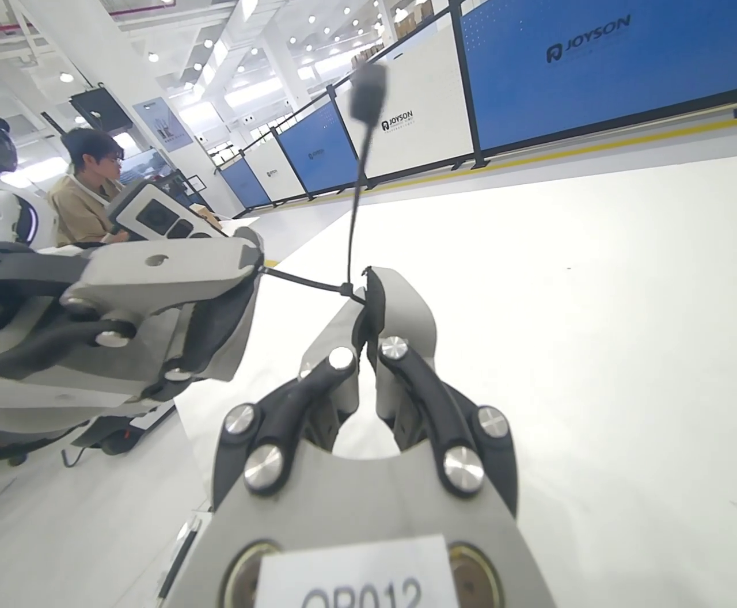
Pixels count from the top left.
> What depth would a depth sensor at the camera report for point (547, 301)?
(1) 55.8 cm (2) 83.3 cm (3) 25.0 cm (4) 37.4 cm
3
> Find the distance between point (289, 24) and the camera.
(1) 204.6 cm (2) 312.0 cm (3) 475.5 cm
3
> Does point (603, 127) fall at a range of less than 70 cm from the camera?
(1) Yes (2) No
2
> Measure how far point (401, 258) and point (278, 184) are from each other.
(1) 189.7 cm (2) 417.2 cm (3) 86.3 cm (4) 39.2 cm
2
